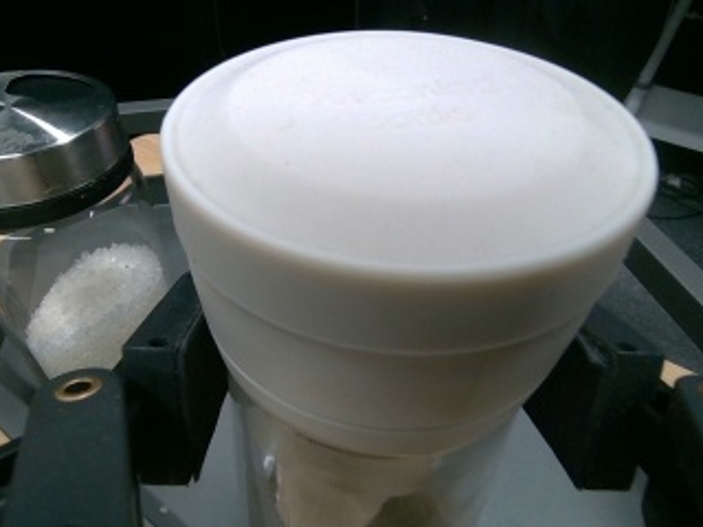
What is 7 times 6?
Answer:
7 times 6 is 42.
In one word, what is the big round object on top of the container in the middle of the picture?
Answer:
Lid
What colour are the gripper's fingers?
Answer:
Black
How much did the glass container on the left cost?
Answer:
Can't tell from the photo
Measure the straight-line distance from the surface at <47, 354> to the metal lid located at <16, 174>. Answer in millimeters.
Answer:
71 millimeters.
